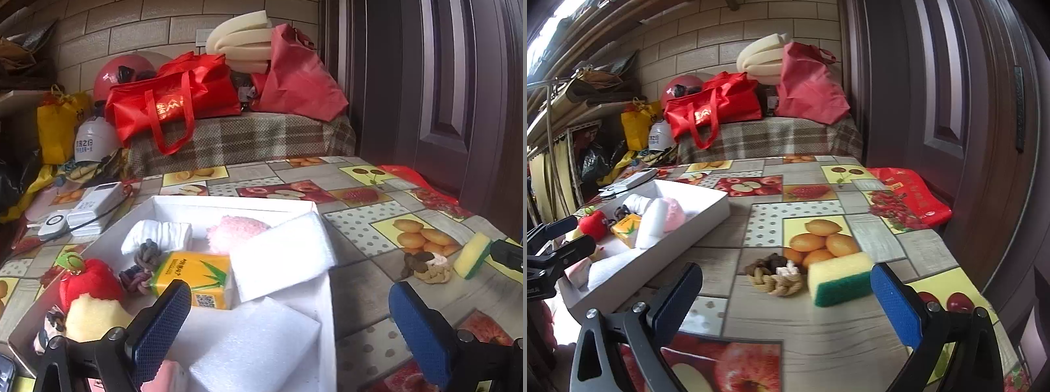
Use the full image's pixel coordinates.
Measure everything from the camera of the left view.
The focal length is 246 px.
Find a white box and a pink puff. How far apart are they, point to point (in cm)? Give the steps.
White box: pixel (328, 316), depth ≈ 16.0 cm
Pink puff: pixel (237, 230), depth ≈ 24.9 cm
Offset in the image plane ≈ 9.8 cm
Depth offset = 24.9 - 16.0 = 8.9 cm
Total distance = sqrt(offset in the image plane^2 + depth offset^2) = sqrt(9.8^2 + 8.9^2) = 13.2 cm
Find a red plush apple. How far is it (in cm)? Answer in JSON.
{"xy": [90, 280], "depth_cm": 15.2}
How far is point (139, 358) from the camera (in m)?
0.058
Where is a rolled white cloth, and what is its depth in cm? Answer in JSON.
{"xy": [157, 235], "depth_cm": 24.9}
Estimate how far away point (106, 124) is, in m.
0.605
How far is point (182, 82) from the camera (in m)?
0.559
